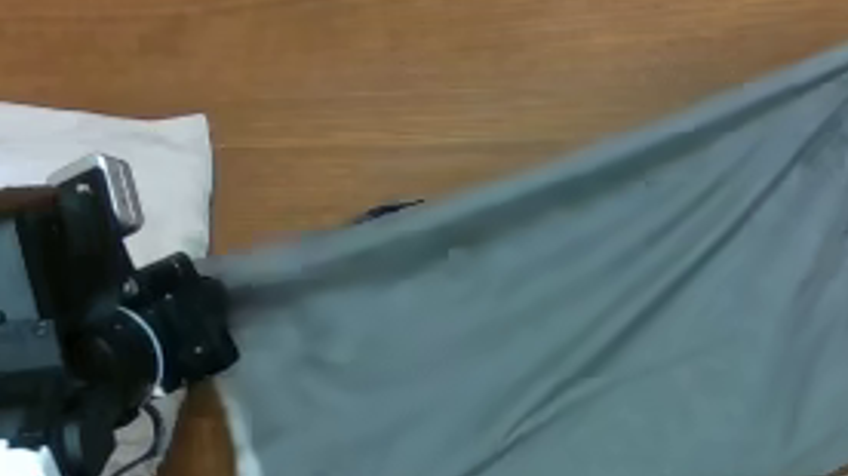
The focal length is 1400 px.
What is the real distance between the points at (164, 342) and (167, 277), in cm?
3.4
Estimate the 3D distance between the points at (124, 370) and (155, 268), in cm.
6.7
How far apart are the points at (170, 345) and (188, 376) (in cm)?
2.2
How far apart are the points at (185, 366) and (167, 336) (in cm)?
2.1
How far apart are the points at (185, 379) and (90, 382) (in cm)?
12.2
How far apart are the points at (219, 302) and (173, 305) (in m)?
0.088
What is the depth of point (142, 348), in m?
0.726
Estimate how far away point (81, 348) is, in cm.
68.8
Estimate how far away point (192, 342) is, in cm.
75.6
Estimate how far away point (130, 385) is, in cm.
71.4
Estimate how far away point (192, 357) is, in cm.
75.9
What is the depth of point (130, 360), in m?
0.714
